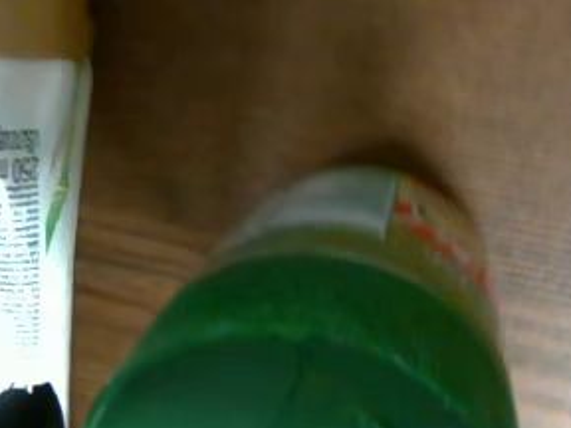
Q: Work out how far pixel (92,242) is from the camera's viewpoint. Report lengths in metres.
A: 0.185 m
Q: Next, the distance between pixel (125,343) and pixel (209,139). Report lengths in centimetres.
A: 6.8 cm
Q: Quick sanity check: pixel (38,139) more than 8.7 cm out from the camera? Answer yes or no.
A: yes
